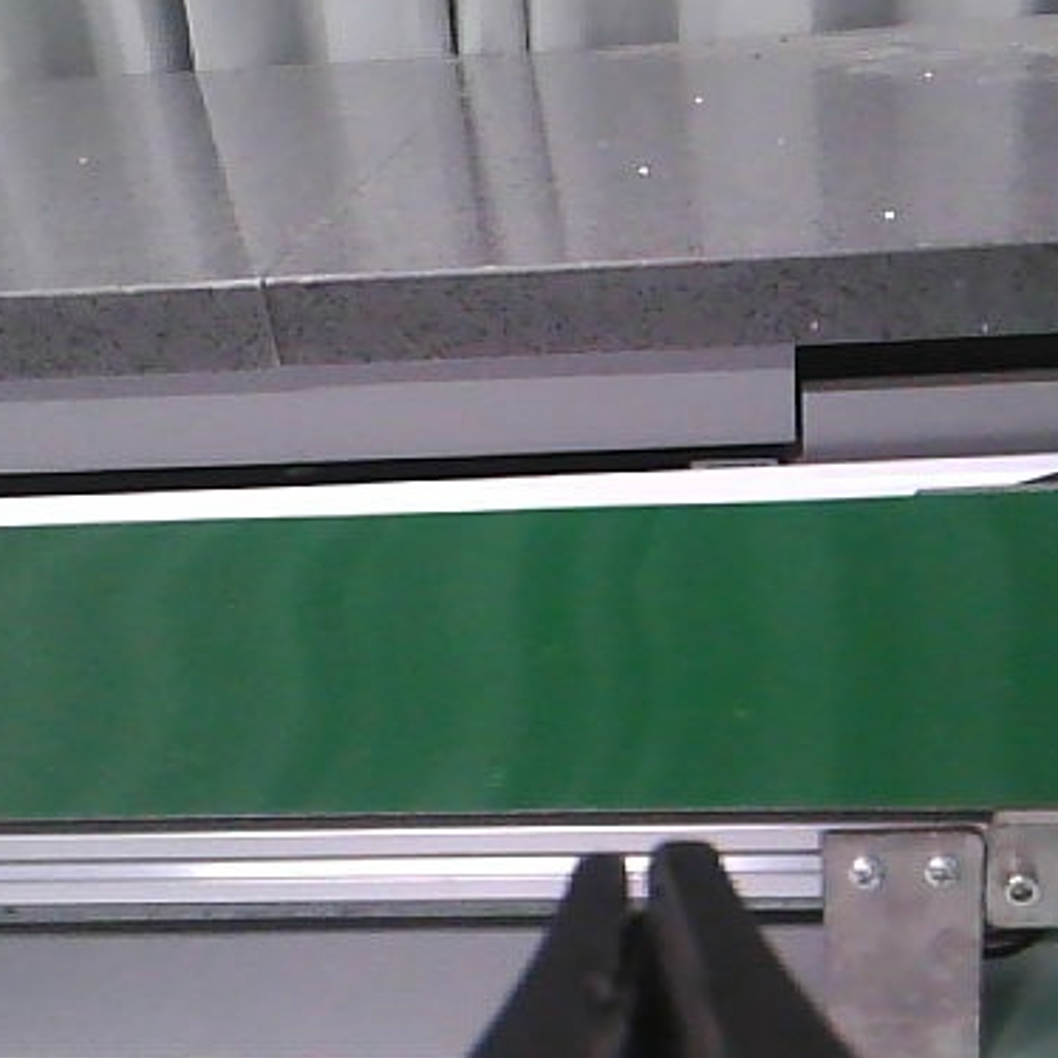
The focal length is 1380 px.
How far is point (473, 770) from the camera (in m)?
0.307
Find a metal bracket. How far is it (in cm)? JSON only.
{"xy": [903, 889], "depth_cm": 28.2}
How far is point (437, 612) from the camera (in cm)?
37.0
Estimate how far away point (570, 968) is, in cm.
9.2
